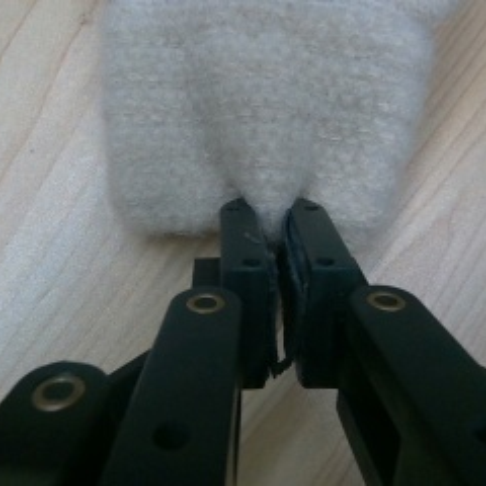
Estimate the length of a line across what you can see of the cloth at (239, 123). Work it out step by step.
Real span ≈ 7.5 cm
Edge pixels: (106, 123), (416, 123)
Apparent span = 416 - 106 = 310 px
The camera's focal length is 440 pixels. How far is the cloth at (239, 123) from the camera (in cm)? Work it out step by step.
Depth = focal length · real span / apparent span = 440 · 7.5 / 310 = 10.6 cm
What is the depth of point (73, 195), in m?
0.113
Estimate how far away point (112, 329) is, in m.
0.107
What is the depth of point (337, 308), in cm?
7.9
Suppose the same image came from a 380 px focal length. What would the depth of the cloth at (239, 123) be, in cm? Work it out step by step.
Depth = focal length · real span / apparent span = 380 · 7.5 / 310 = 9.2 cm
